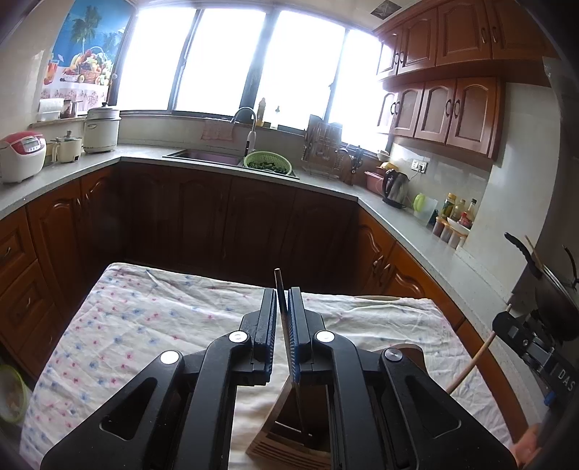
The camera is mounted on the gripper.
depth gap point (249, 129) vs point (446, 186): 401 millimeters
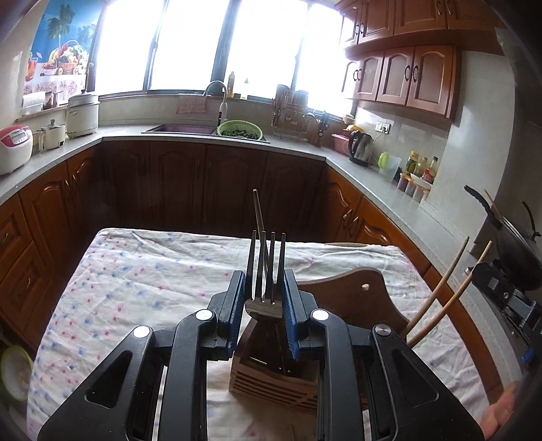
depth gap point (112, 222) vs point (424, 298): 901 millimeters
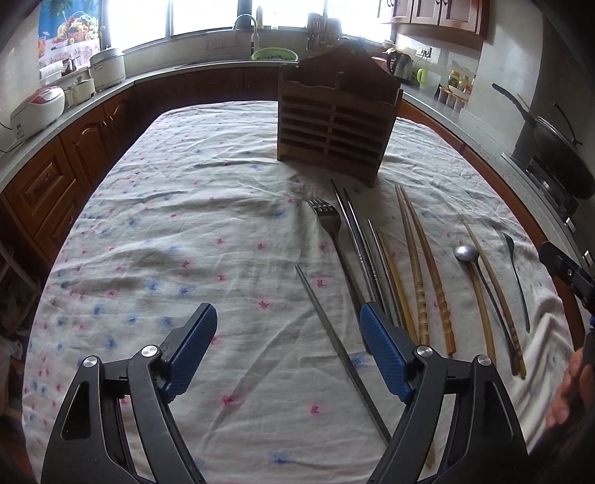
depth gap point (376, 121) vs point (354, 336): 64 millimeters
